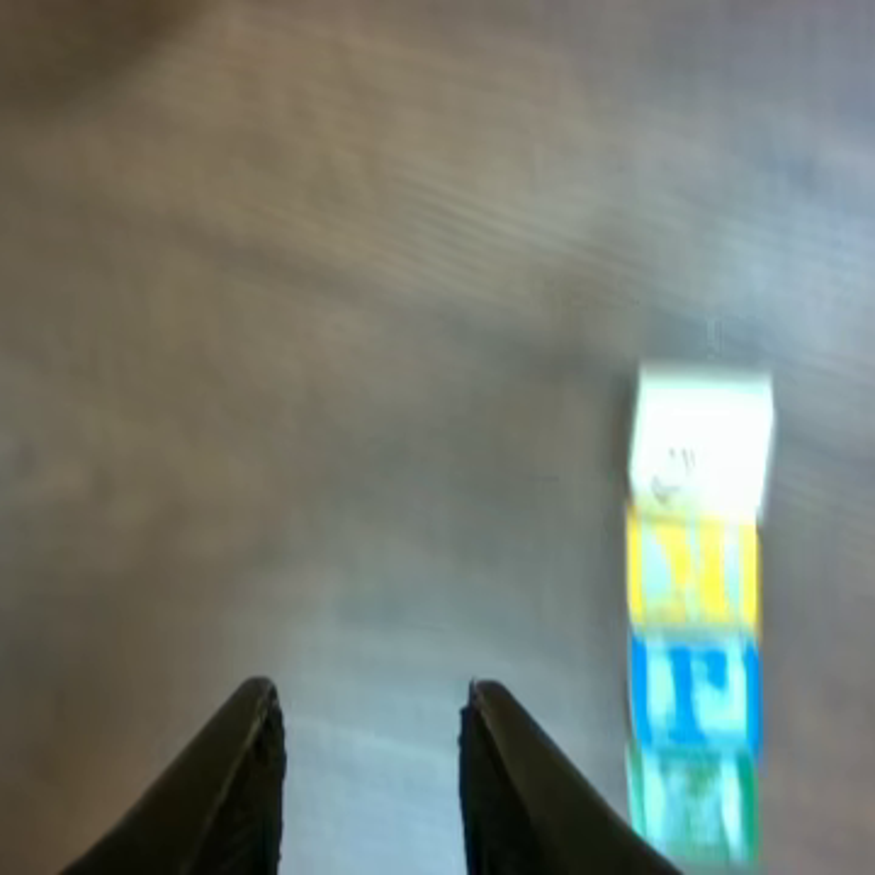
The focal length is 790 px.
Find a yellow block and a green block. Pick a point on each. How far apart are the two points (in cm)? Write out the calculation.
Yellow block: at (691, 557), depth ≈ 19.7 cm
Green block: at (691, 788), depth ≈ 20.7 cm
Offset across the image ≈ 6.3 cm
Depth offset = 20.7 - 19.7 = 1.0 cm
Distance = √(offset across the image² + depth offset²) = √(6.3² + 1.0²) = 6.4 cm
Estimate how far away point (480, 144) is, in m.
0.226
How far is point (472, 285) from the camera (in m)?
0.230
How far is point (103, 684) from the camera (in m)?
0.280
